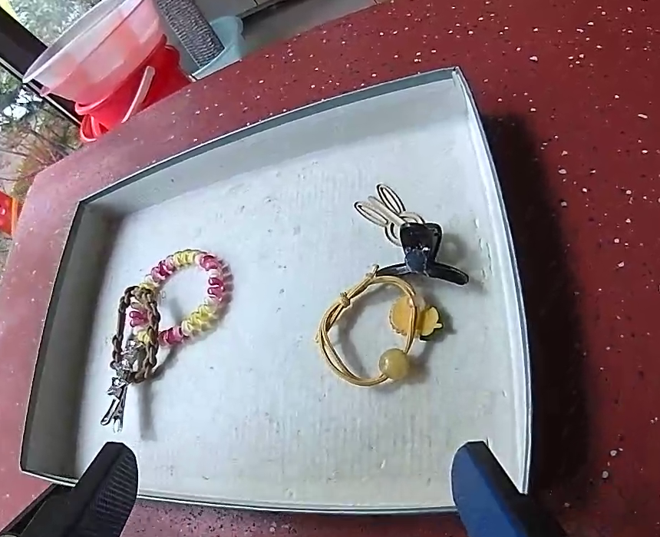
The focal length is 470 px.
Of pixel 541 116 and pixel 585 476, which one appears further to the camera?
pixel 541 116

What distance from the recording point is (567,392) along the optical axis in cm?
17.4

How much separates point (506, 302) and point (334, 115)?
0.143m

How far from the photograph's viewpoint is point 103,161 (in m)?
0.424

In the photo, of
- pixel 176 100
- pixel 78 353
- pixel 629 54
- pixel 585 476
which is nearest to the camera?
pixel 585 476

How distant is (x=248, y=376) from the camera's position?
236 mm

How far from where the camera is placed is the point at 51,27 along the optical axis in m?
1.135

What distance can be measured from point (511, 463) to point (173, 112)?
0.390 m

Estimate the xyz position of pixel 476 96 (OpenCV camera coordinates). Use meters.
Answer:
(0.090, -0.106, 0.266)

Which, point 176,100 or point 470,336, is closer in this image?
point 470,336

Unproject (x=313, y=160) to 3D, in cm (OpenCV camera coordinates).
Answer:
(-1.0, -6.7, 28.8)

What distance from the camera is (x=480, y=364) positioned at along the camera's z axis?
194 mm

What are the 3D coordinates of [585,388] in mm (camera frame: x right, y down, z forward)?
(108, 46, 172)

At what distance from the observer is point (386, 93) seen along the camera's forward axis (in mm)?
251

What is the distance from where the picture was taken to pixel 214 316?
0.860 ft

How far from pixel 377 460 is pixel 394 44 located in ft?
0.916

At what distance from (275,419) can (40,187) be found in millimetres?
438

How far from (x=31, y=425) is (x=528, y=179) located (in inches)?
13.12

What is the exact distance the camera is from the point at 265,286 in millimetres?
258

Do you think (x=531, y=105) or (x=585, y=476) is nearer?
(x=585, y=476)

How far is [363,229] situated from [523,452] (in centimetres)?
14.3

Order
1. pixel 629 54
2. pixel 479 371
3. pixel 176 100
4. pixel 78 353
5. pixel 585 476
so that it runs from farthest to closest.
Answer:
pixel 176 100 > pixel 78 353 > pixel 629 54 > pixel 479 371 > pixel 585 476

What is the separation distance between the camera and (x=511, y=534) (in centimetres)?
7.9
